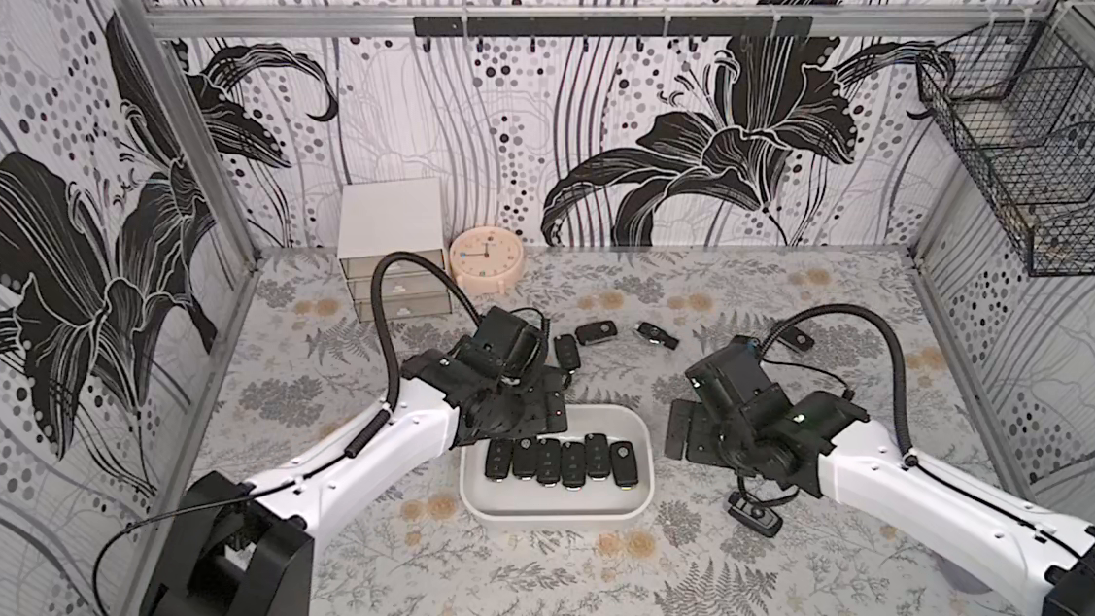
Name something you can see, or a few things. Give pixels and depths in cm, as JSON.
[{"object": "black silver mercedes key", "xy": [648, 328], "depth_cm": 111.0}]
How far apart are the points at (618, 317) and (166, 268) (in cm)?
67.9
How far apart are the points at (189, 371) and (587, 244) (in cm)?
67.9
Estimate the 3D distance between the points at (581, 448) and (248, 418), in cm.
48.4
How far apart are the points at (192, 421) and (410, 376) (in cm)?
64.4
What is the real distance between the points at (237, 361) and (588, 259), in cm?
58.9
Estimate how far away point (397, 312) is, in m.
1.108
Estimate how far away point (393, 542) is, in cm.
91.1
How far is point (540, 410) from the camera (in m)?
0.801
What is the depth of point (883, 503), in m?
0.544
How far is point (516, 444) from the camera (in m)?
0.979
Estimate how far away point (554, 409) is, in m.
0.808
